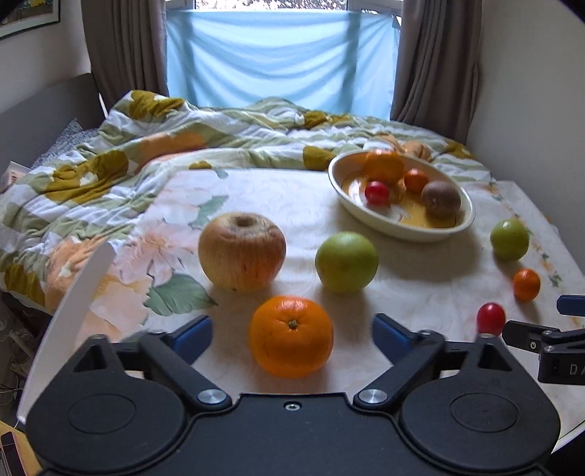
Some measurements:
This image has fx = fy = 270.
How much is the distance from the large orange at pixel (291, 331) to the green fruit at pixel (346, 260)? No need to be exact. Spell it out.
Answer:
Eight centimetres
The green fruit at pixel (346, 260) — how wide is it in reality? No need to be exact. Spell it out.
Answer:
Five centimetres
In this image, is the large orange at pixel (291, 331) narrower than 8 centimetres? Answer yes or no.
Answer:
Yes
